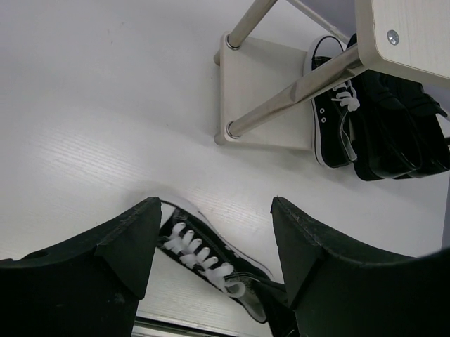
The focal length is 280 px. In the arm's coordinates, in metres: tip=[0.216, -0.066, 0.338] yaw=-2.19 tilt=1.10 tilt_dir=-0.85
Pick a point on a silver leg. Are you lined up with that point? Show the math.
Silver leg: pixel (346, 66)
Spot straight below the gripper: (141, 212)
Offset right in the picture ≈ 0.122 m
Offset up in the picture ≈ 0.116 m
Picture right, in the arm's axes = (cos(yaw), sin(yaw)) = (cos(-2.19), sin(-2.19)) = (-0.580, -0.814)
Picture up, in the arm's axes = (-sin(yaw), cos(yaw)) = (0.814, -0.580)
Move = offset right × picture right + offset up × picture up = 0.122 × (-0.580, -0.814) + 0.116 × (0.814, -0.580) = (0.024, -0.167) m
Target = tip + move = (0.216, -0.066) + (0.024, -0.167) = (0.240, -0.233) m
Length of the move = √(0.024² + (-0.167)²) = 0.169 m
Lined up (within 0.02 m)? 0.169 ≥ 0.02, so no
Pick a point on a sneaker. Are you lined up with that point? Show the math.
Sneaker: pixel (190, 240)
Spot straight below the gripper: (141, 212)
Offset right in the picture ≈ 0.054 m
Offset up in the picture ≈ -0.039 m
Picture right, in the arm's axes = (cos(yaw), sin(yaw)) = (cos(-2.19), sin(-2.19)) = (-0.580, -0.814)
Picture up, in the arm's axes = (-sin(yaw), cos(yaw)) = (0.814, -0.580)
Move = offset right × picture right + offset up × picture up = 0.054 × (-0.580, -0.814) + (-0.039) × (0.814, -0.580) = (-0.063, -0.021) m
Target = tip + move = (0.216, -0.066) + (-0.063, -0.021) = (0.153, -0.087) m
Length of the move = √((-0.063)² + (-0.021)²) = 0.066 m
Lined up (within 0.02 m)? 0.066 ≥ 0.02, so no
